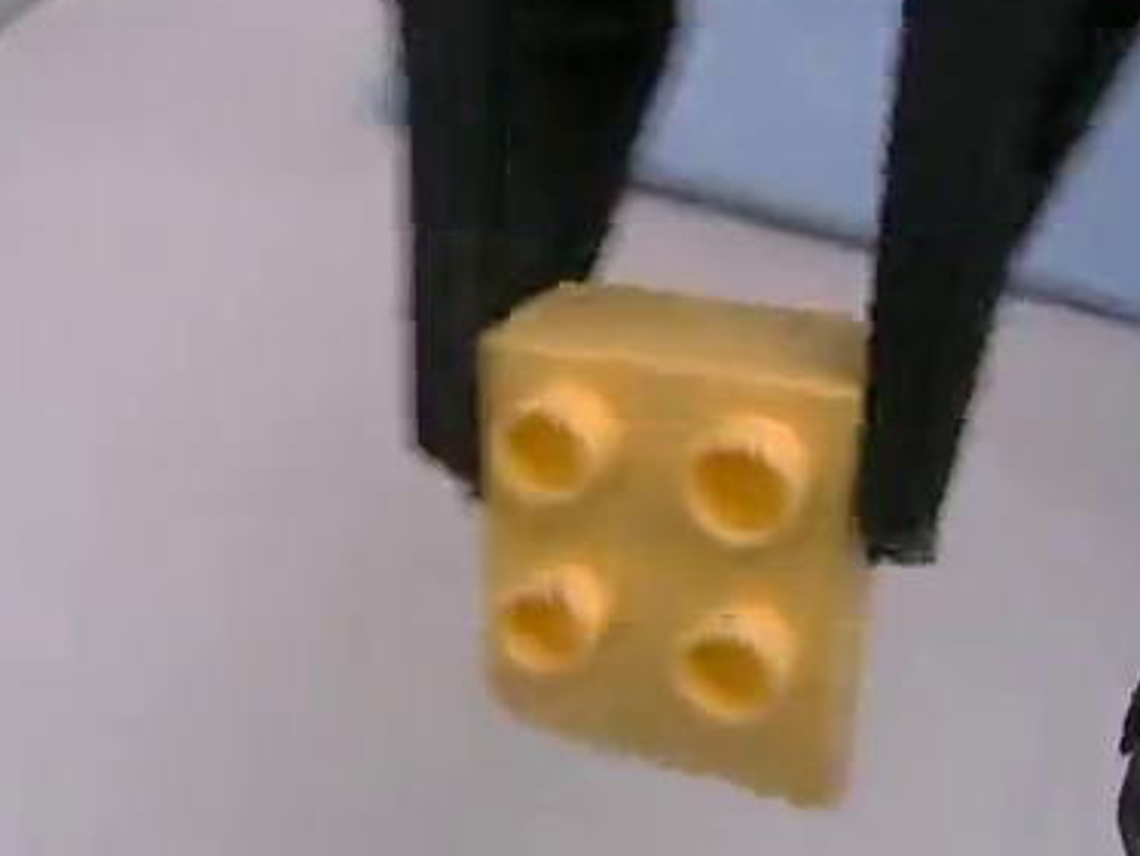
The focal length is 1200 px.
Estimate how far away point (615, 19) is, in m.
0.13
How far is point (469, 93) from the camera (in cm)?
9.7
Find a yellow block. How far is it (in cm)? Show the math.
Pixel: (646, 560)
Endpoints: (675, 295), (675, 768)
Size in pixels = 768 - 295 = 473 px
Physical size ~ 4.0 cm
Distance = focal length * physical size / size in pixels = 1200 * 4.0 / 473 = 10.1 cm
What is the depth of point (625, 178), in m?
0.13
